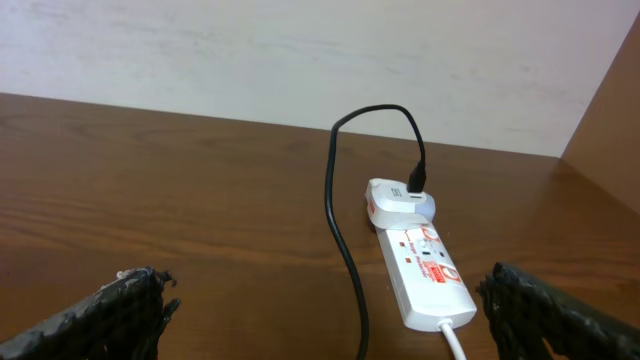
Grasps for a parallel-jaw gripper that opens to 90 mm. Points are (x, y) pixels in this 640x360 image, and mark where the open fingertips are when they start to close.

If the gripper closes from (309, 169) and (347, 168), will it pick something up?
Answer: Yes

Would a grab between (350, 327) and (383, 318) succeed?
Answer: No

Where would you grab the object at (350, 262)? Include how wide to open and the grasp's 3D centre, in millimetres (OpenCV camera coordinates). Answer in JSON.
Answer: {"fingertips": [[310, 199], [342, 199]], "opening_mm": 32, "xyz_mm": [10, 22, 328]}

